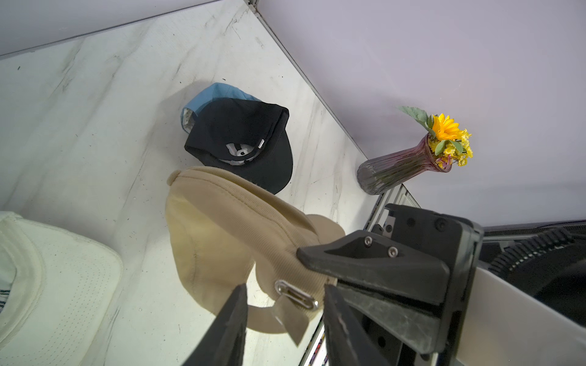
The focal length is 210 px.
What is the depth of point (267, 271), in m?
0.117
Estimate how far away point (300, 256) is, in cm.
11.3
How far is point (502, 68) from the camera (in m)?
0.436
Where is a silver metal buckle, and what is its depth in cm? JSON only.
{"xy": [285, 288], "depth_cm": 11.1}
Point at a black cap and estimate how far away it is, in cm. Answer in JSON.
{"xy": [236, 140], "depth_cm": 46.4}
